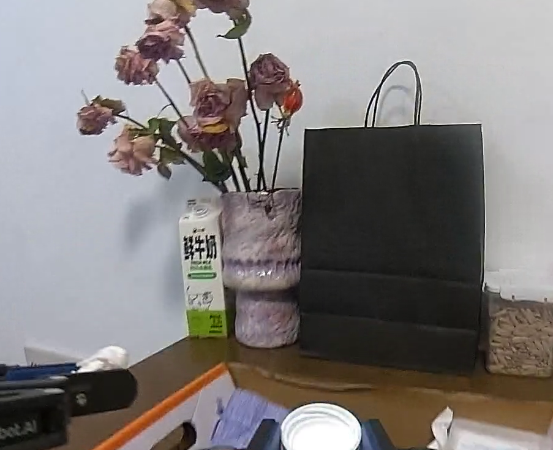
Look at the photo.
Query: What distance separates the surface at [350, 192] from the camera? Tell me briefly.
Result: I'd say 61.6 cm.
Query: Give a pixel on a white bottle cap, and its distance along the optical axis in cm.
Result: [320, 436], 13.1 cm
